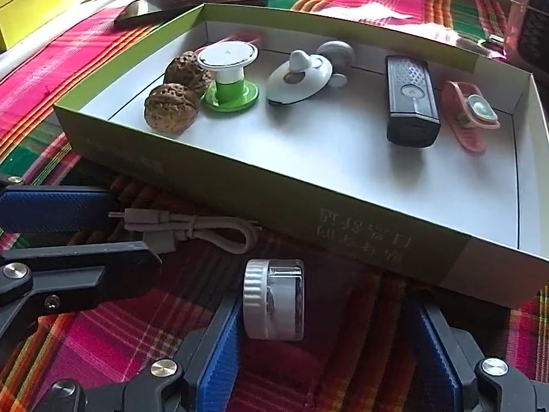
Looking at the silver lid, how wide is it? 18 millimeters, roughly.
Q: distance between the shallow green box near (328,218) and the silver lid near (273,299)? Straight line: 35 millimeters.
What does the silver lid measure lengthwise? My estimate is 26 millimeters.
Camera-to-shallow green box range? It's roughly 124 millimeters from the lens.
